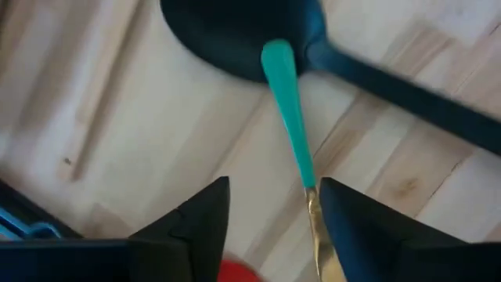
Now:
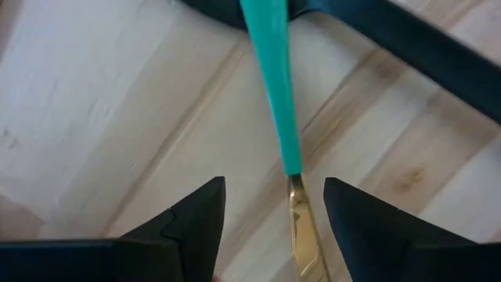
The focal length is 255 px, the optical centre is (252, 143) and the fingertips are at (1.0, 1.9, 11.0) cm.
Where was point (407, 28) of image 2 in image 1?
[380, 77]
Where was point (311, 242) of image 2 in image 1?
[327, 242]
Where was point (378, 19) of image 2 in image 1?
[359, 72]
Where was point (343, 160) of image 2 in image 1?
[349, 174]
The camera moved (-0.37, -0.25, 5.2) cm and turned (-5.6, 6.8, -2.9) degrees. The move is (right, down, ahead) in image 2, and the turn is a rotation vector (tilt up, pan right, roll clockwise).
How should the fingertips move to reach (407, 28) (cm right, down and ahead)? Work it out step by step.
Same point in image 1: (380, 77)
Lens distortion: small
Without the rotation = (380, 77) rotated by (5.6, -6.8, 2.9) degrees = (351, 60)
Parallax in x = 351 - 407 = -56 px
Pixels from centre = 351 - 252 = 99 px
Depth = (focal length * move right - pixels from centre * move ahead) / parallax = (255 * (-0.37) - 99 * 5.2) / (-56) = (-94.35 - 514.8) / (-56) = -609.15 / (-56) = 10.9 cm
Right of the camera = (x - centre x) * depth / focal length = (407 - 252) * 10.9 / 255 = 6.6 cm
Down from the camera = (y - centre y) * depth / focal length = (28 - 143) * 10.9 / 255 = -4.9 cm
From the fingertips = (right, down, depth) - fingertips = (6.6, -4.9, 10.9) - (1.0, 1.9, 11.0) = (5.6, -6.8, -0.1) cm
Between the fingers? no
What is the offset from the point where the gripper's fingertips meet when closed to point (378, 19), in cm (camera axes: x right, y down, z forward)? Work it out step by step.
Same point in image 1: (359, 72)
Lens distortion: small
Without the rotation = (359, 72) rotated by (5.6, -6.8, 2.9) degrees = (332, 53)
Parallax in x = 332 - 378 = -46 px
Pixels from centre = 332 - 252 = 80 px
Depth = (focal length * move right - pixels from centre * move ahead) / parallax = (255 * (-0.37) - 80 * 5.2) / (-46) = (-94.35 - 416) / (-46) = -510.35 / (-46) = 11.1 cm
Right of the camera ~ 5.6 cm
Down from the camera ~ -5.5 cm
From the fingertips = (right, down, depth) - fingertips = (5.6, -5.5, 11.1) - (1.0, 1.9, 11.0) = (4.6, -7.4, 0.1) cm
Between the fingers? no
